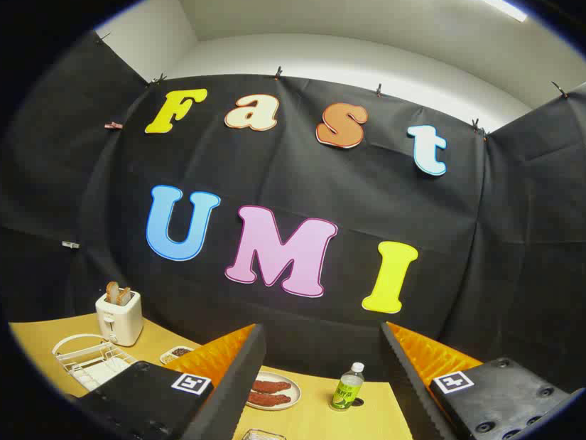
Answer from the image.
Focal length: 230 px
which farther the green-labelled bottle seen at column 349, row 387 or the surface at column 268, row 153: the surface at column 268, row 153
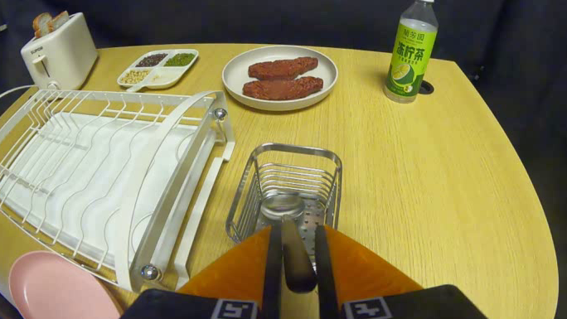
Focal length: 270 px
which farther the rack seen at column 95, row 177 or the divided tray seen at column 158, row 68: the divided tray
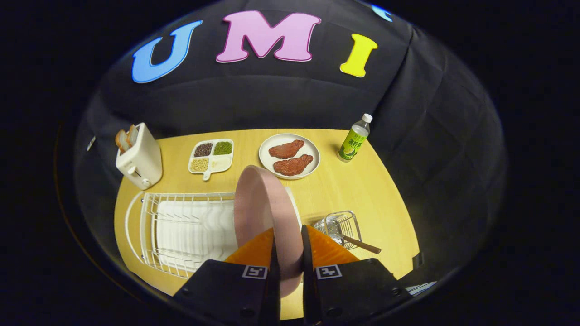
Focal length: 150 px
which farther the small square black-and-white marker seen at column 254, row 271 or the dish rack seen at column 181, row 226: the dish rack
